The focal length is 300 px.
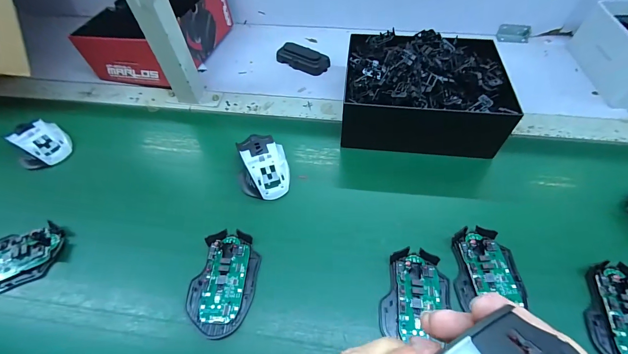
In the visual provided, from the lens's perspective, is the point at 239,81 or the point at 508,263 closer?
the point at 508,263

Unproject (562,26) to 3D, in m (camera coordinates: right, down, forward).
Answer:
(0.513, -0.311, 0.623)

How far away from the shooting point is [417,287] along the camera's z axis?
1.104 feet

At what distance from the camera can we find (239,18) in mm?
677

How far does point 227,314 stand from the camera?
0.327 meters

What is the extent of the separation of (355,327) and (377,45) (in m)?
0.417

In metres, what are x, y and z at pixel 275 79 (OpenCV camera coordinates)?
(-0.073, -0.187, 0.577)

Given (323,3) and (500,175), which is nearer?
(500,175)

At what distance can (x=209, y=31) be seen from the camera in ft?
1.939

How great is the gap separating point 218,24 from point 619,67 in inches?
28.60

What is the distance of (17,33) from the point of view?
458 mm

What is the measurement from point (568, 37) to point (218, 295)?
810 millimetres

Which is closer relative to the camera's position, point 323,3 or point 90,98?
point 90,98

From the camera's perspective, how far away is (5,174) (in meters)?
0.537

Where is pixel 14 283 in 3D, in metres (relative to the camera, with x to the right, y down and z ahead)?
(-0.357, 0.127, 0.359)

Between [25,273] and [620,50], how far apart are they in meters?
0.926

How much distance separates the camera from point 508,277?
339 mm

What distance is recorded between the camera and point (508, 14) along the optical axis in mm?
714

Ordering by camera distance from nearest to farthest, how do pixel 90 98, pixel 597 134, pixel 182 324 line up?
1. pixel 182 324
2. pixel 597 134
3. pixel 90 98

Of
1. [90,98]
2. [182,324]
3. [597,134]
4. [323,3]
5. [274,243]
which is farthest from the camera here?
[323,3]

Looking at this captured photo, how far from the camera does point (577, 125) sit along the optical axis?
484 millimetres

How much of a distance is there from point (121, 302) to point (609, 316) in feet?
1.736

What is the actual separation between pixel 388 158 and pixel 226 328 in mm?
323
